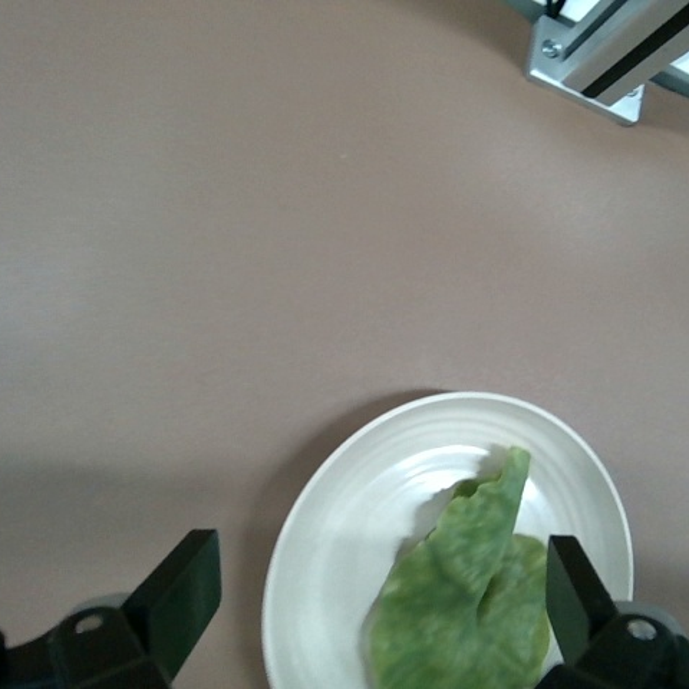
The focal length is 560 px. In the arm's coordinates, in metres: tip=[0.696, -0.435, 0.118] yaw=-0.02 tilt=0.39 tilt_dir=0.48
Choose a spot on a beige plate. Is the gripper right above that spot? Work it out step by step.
Beige plate: pixel (345, 546)
Where the gripper would land: (323, 504)
Offset right in the picture ~ 0.012 m
Offset up in the picture ~ -0.023 m
Picture right, in the arm's axes = (cos(yaw), sin(yaw)) = (cos(-0.02), sin(-0.02)) = (1.000, -0.020)
Picture up, in the arm's axes = (-sin(yaw), cos(yaw)) = (0.020, 1.000)
Move = offset right * picture right + offset up * picture up = 0.012 * (1.000, -0.020) + (-0.023) * (0.020, 1.000) = (0.012, -0.023) m
Target = tip + move = (0.696, -0.435) + (0.012, -0.023) = (0.708, -0.458) m
Distance to move = sqrt(0.012**2 + (-0.023)**2) = 0.026 m
Lined up (within 0.02 m)? 0.026 >= 0.02, so no
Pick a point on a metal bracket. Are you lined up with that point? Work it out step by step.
Metal bracket: pixel (587, 65)
Where the gripper would land: (323, 504)
Offset right in the picture ~ 0.147 m
Offset up in the picture ~ 0.237 m
Picture right, in the arm's axes = (cos(yaw), sin(yaw)) = (cos(-0.02), sin(-0.02)) = (1.000, -0.020)
Picture up, in the arm's axes = (-sin(yaw), cos(yaw)) = (0.020, 1.000)
Move = offset right * picture right + offset up * picture up = 0.147 * (1.000, -0.020) + 0.237 * (0.020, 1.000) = (0.152, 0.234) m
Target = tip + move = (0.696, -0.435) + (0.152, 0.234) = (0.848, -0.201) m
Distance to move = sqrt(0.152**2 + 0.234**2) = 0.279 m
Lined up (within 0.02 m)? 0.279 >= 0.02, so no
